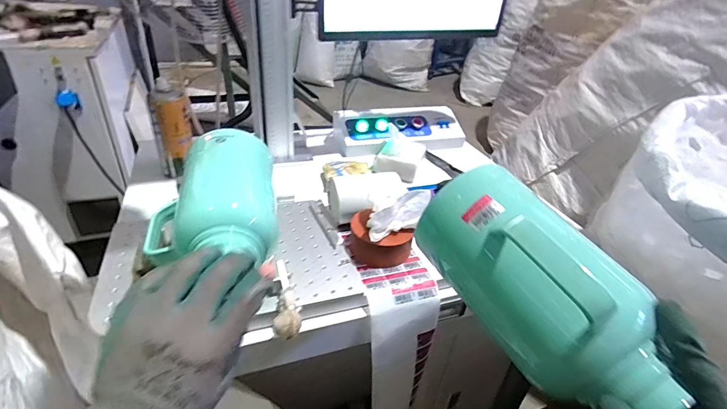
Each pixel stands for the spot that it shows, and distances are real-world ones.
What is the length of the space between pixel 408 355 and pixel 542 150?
0.735 metres

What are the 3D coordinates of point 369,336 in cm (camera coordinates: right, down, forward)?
(0.9, 18.2, 53.1)

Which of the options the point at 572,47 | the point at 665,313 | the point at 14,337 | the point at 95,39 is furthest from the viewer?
the point at 572,47

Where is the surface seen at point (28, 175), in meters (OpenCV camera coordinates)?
(-0.946, -0.081, 1.086)

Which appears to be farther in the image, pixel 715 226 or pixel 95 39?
pixel 95 39

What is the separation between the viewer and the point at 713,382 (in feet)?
0.877

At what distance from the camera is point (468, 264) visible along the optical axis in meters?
0.379

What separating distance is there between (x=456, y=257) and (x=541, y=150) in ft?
2.591

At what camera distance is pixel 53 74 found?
3.371 feet

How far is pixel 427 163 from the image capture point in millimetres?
862

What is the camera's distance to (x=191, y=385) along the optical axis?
25.8 centimetres

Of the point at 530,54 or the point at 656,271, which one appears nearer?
the point at 656,271

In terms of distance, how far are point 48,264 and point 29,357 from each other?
0.744ft

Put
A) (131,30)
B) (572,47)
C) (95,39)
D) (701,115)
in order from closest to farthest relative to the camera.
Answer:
(701,115)
(95,39)
(131,30)
(572,47)

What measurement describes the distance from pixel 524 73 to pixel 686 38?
5.533 ft

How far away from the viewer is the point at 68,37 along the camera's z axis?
42.15 inches

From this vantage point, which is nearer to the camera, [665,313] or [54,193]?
[665,313]

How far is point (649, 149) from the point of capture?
51.6 cm

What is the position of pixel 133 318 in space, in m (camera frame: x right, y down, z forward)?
(-0.154, 0.077, 0.258)

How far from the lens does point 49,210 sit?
3.726 ft

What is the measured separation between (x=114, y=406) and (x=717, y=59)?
112.6 centimetres

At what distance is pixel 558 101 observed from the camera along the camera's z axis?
41.85 inches

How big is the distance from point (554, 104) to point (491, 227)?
0.894 meters
